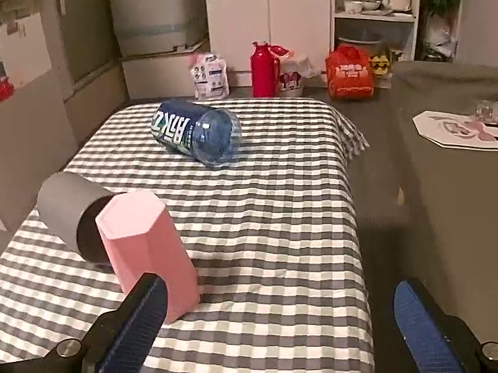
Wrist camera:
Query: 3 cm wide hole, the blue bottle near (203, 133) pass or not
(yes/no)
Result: no
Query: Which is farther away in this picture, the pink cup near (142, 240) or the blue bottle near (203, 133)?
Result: the blue bottle
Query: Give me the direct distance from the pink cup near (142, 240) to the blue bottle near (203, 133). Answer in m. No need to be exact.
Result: 0.21 m
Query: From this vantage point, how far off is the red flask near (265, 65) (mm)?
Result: 1559 mm
